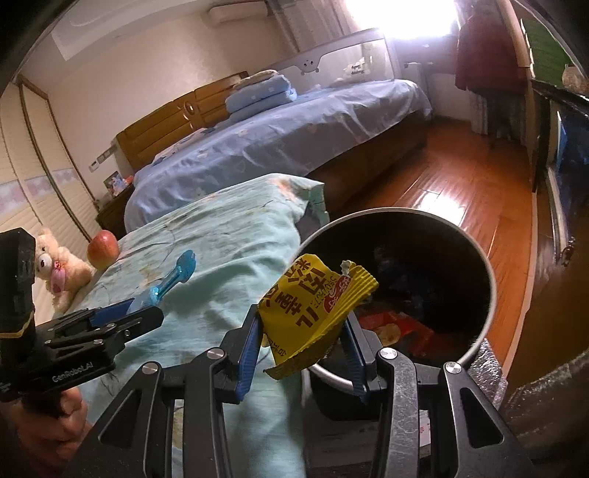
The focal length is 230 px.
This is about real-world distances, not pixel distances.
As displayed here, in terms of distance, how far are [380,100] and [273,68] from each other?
69.56 inches

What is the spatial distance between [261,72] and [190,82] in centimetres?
118.4

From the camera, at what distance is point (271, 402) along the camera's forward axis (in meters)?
0.133

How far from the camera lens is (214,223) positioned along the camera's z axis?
31.7 centimetres

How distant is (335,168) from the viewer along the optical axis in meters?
0.862

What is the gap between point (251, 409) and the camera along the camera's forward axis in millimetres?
124

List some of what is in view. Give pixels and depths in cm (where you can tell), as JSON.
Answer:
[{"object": "teddy bear", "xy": [62, 265]}, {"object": "round white trash bin", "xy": [485, 324], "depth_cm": 11.8}, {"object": "crinkled yellow snack wrapper", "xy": [313, 313], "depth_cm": 9.7}]

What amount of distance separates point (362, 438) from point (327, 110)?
0.942m

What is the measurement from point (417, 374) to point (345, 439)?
15.7cm

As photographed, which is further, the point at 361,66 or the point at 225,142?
the point at 361,66

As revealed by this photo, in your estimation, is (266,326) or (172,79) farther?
(172,79)

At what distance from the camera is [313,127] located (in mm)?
716

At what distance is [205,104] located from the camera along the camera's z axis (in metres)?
2.005

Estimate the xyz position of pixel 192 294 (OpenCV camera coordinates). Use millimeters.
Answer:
(-109, 43, 212)

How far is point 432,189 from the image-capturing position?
97.4cm

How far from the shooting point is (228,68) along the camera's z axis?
1.983 m

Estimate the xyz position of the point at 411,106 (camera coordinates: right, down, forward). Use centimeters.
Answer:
(67.2, -87.3, 102.8)

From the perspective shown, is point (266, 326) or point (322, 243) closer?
point (266, 326)
